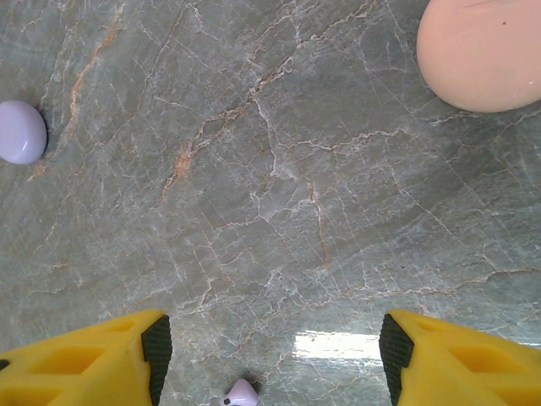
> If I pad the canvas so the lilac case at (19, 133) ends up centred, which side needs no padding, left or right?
right
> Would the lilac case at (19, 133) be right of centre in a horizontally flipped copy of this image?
yes
